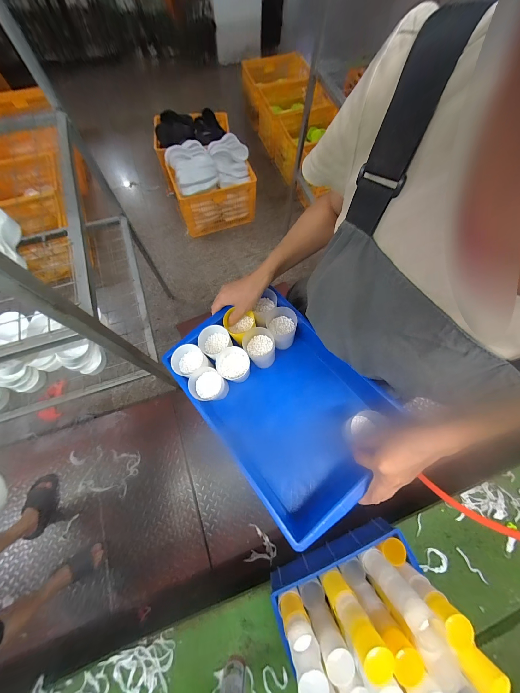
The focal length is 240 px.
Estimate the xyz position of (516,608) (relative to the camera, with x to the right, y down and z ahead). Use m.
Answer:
(0.778, 0.795, 0.735)

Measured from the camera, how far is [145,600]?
3.396 feet

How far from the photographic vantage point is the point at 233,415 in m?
0.501

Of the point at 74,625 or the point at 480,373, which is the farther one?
the point at 74,625

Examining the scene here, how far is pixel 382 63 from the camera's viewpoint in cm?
19.9

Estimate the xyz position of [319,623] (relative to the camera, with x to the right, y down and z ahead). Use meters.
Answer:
(0.141, 0.654, 0.571)

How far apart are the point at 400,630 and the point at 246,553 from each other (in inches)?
27.67

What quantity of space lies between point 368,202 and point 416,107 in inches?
2.65

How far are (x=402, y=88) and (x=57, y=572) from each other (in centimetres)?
176.7

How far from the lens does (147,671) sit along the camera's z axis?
665 millimetres

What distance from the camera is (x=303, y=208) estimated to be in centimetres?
254.2

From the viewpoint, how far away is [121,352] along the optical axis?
2.364 ft

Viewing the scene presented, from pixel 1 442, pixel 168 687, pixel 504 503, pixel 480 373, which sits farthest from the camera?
pixel 1 442

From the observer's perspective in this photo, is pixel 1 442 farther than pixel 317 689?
Yes

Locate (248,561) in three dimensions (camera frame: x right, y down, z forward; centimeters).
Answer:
(-5.0, 92.5, 104.2)

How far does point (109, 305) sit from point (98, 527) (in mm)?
1259

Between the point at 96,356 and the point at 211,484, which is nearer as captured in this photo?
the point at 96,356

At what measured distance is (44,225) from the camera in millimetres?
2022

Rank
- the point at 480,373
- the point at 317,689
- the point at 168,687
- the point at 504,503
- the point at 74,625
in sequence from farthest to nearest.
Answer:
1. the point at 74,625
2. the point at 504,503
3. the point at 168,687
4. the point at 317,689
5. the point at 480,373

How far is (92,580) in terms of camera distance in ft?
3.463

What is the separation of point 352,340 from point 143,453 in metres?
1.238

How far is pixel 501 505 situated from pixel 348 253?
116.0 cm

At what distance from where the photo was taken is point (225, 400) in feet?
1.666
